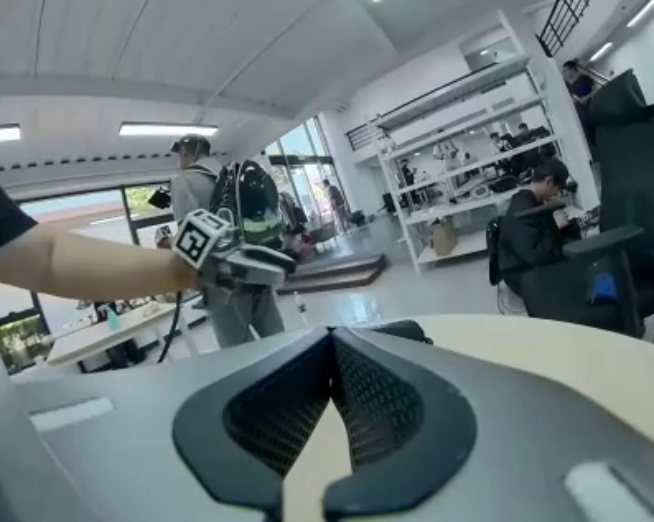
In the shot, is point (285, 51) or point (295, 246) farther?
point (295, 246)

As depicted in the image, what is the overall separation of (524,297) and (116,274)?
132.0 cm

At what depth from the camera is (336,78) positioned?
9.654ft

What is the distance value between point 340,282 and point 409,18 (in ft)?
11.470

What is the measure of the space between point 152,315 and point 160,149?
3.060 metres

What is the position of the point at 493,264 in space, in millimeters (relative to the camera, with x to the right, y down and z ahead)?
(1208, 67, 1635)

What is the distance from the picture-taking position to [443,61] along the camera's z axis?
5.915 meters

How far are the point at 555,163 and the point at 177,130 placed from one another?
353.3 cm

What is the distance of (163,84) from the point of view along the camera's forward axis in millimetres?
1914

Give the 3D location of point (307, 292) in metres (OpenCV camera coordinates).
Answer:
(-0.299, 0.479, 3.828)

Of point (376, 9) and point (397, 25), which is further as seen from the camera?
point (397, 25)

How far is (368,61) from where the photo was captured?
2618 millimetres

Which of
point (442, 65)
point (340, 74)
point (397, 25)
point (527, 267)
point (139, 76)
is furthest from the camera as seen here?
point (442, 65)

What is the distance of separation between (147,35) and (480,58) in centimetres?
926.7

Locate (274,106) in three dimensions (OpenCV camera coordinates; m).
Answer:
(-0.822, -2.311, 3.230)

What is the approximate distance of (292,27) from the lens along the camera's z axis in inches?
67.51

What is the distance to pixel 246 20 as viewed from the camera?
4.812 feet

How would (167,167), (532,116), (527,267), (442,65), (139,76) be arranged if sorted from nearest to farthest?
(527,267)
(139,76)
(167,167)
(532,116)
(442,65)

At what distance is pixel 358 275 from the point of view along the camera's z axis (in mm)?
3459

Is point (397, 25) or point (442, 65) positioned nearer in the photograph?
point (397, 25)

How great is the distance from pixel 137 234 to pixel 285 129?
10.084ft

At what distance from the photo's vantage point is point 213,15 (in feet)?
4.235

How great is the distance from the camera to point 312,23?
1.732 meters
